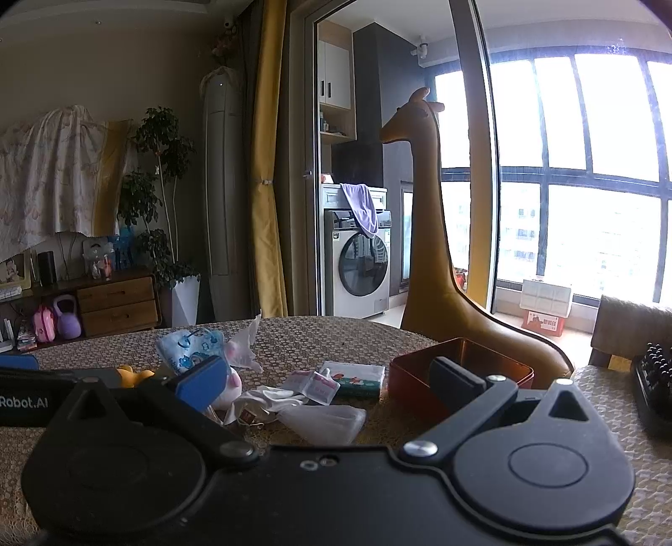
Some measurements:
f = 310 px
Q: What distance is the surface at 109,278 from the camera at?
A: 1525 millimeters
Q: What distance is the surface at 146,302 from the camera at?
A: 1628 millimeters
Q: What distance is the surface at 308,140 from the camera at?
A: 1704 millimeters
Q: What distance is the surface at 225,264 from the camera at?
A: 1872 millimeters
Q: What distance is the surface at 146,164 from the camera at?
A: 1607 millimeters
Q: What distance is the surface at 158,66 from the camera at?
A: 1518 millimeters
